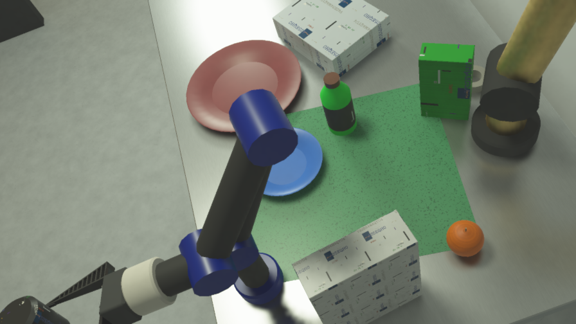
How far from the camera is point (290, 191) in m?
1.055

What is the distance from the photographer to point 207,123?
1.199 meters

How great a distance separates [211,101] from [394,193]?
471 millimetres

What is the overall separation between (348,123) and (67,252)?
5.088 feet

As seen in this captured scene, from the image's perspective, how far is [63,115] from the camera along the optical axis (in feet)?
8.670

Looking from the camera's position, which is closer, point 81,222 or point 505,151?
point 505,151

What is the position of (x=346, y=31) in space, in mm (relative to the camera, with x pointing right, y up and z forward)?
(126, 280, 1192)

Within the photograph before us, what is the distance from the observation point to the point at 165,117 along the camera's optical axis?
8.145 feet

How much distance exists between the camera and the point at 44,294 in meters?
2.125

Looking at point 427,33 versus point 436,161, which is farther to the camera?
point 427,33

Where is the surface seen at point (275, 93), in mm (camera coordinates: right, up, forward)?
(-27, 150, 1218)

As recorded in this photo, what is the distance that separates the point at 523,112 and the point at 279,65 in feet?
1.799

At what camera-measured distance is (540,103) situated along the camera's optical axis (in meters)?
1.059

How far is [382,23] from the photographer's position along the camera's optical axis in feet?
3.903

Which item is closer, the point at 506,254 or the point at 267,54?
the point at 506,254

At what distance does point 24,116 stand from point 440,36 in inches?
86.48

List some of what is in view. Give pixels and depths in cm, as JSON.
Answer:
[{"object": "plate", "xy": [240, 78], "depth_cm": 126.8}, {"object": "box", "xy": [333, 31], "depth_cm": 120.0}]

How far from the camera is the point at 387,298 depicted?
85.8cm
